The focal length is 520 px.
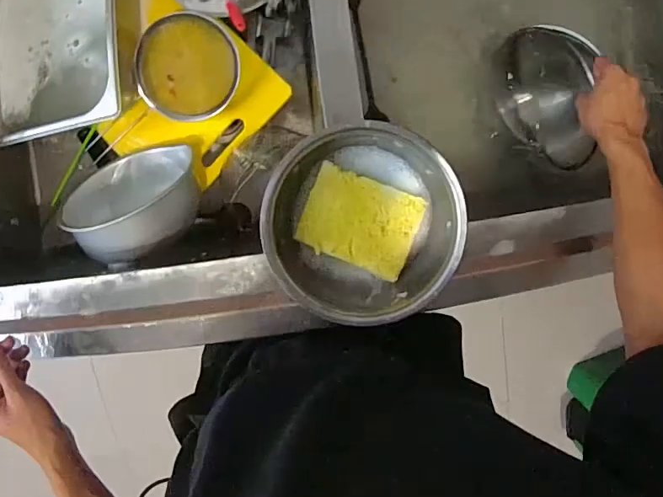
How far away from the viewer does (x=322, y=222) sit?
491mm

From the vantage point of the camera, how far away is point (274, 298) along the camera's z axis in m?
0.52

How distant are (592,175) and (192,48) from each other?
0.58 meters

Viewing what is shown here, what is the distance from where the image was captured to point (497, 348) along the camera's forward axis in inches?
56.71

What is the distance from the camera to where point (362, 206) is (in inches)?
19.18

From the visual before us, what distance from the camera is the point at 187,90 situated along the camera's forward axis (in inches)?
27.08

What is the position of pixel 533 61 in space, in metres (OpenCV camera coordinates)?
(0.290, -0.266, 0.669)

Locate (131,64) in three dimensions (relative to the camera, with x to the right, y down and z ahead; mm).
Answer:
(-289, -254, 663)

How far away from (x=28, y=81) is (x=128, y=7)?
0.19 metres

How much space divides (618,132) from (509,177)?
0.685 ft

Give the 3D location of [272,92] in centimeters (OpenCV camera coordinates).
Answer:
(-8.3, -21.2, 68.6)

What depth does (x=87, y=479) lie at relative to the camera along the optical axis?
43.0 centimetres

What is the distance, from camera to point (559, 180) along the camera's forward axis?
626mm

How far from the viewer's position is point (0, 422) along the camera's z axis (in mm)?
402

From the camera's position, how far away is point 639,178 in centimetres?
41.5
